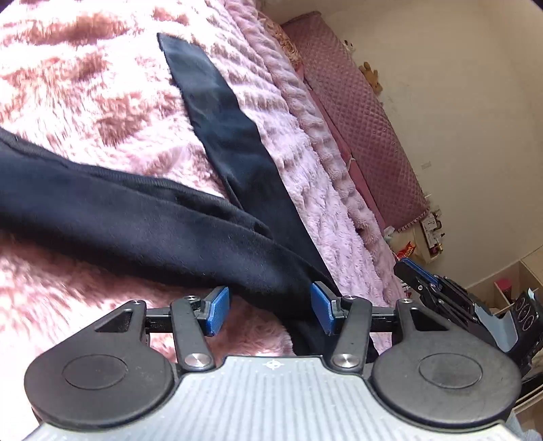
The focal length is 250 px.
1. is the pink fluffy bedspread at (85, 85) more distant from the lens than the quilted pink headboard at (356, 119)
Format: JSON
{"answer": false}
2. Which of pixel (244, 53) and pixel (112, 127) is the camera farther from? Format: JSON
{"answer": "pixel (244, 53)"}
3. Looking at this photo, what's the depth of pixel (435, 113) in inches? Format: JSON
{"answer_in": 70}
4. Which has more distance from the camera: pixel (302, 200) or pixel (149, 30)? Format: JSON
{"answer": "pixel (302, 200)"}
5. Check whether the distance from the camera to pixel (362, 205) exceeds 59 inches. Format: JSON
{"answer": false}
